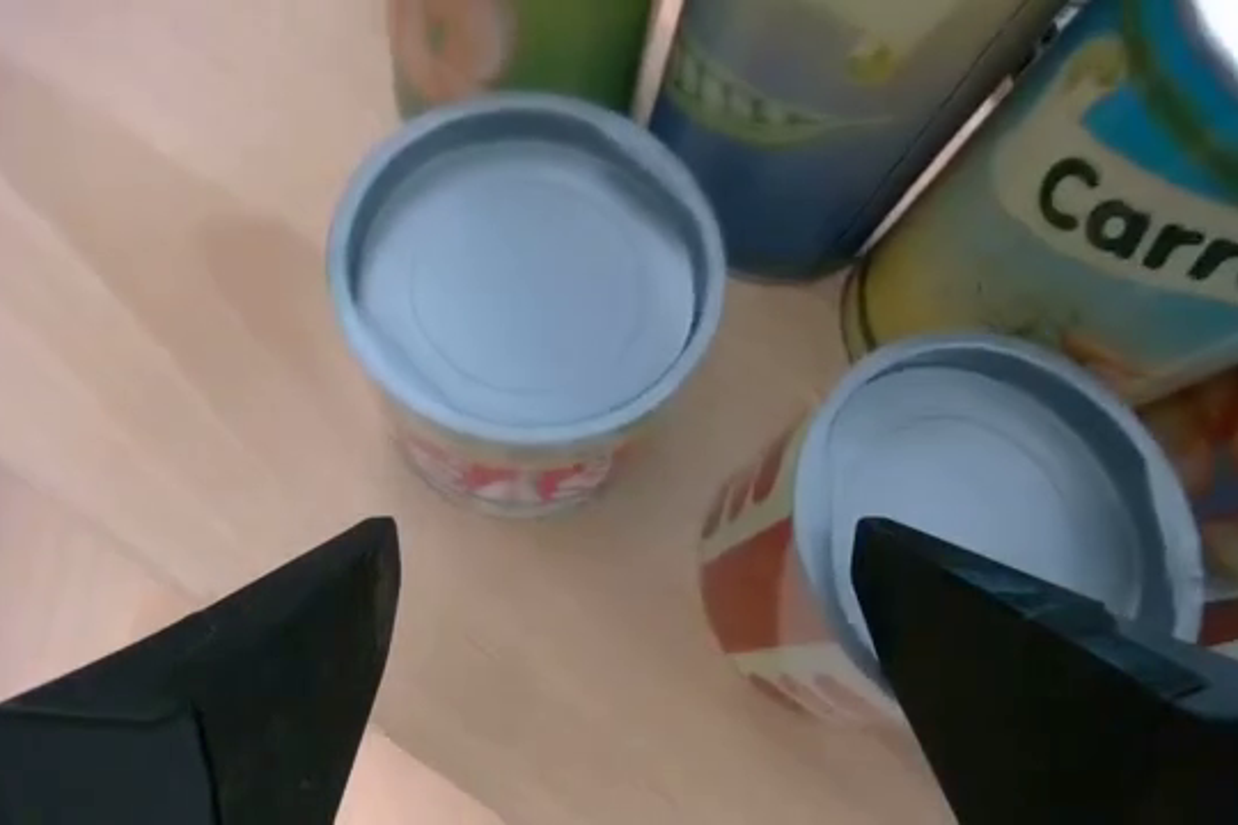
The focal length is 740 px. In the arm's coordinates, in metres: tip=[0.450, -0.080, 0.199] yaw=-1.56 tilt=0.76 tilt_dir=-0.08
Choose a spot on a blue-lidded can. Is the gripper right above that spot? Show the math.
Blue-lidded can: at (819, 92)
Going straight down, the gripper lands at: (595, 600)
Error right in the picture ≈ 0.033 m
Error up in the picture ≈ 0.079 m
Picture right, in the arm's axes = (cos(yaw), sin(yaw)) = (cos(-1.56), sin(-1.56)) = (0.011, -1.000)
Picture up, in the arm's axes = (-sin(yaw), cos(yaw)) = (1.000, 0.011)
Move = error right · picture right + error up · picture up = 0.033 · (0.011, -1.000) + 0.079 · (1.000, 0.011) = (0.079, -0.032) m
New position = tip + move = (0.450, -0.080) + (0.079, -0.032) = (0.529, -0.112) m
Distance to move = √(0.079² + (-0.032)²) = 0.085 m
Lined up (within 0.02 m)? 0.085 ≥ 0.02, so no
